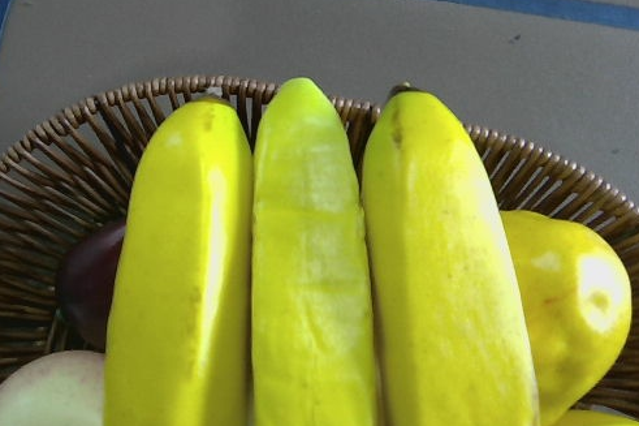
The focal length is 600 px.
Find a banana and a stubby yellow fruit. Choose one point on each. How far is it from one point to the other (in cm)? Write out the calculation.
Banana: at (452, 338), depth ≈ 14.4 cm
Stubby yellow fruit: at (573, 279), depth ≈ 18.1 cm
Difference in the image plane ≈ 5.0 cm
Depth difference = 18.1 − 14.4 = 3.7 cm
Total distance = √(difference in the image plane² + depth difference²) = √(5.0² + 3.7²) = 6.2 cm
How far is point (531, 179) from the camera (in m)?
0.229
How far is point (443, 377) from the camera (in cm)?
14.2
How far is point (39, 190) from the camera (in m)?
0.257
